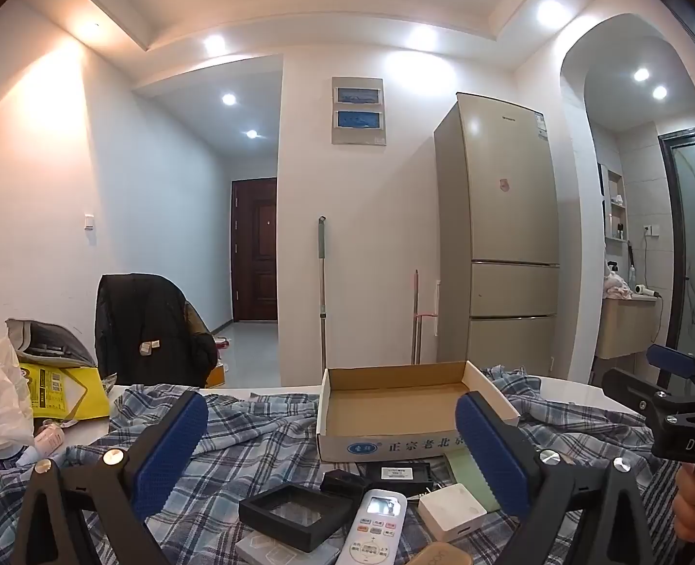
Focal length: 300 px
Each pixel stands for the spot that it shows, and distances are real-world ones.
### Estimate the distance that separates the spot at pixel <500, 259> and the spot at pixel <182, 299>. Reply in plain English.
1.53 metres

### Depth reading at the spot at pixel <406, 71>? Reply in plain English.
Maybe 1.62 metres.

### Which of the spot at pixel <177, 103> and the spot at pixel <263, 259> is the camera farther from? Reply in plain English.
The spot at pixel <263, 259> is deeper.

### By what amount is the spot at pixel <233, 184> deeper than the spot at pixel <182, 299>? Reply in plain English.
My estimate is 2.90 metres.

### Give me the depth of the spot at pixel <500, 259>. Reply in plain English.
The camera is 1.23 metres from the spot at pixel <500, 259>.

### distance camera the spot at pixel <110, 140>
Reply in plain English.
Depth: 1.46 metres.

